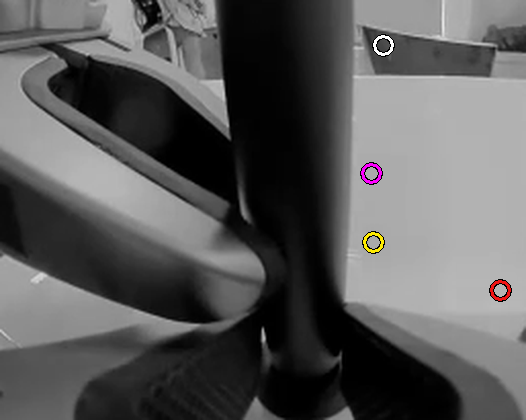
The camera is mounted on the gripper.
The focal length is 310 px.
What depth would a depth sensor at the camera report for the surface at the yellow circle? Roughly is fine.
approximately 796 mm

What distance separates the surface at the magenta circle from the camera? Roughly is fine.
approximately 738 mm

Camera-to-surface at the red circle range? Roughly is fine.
approximately 688 mm

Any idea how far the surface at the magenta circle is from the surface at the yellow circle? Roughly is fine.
approximately 190 mm

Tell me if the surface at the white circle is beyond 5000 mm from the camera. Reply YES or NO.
NO

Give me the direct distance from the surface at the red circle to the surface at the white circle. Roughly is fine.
approximately 2460 mm

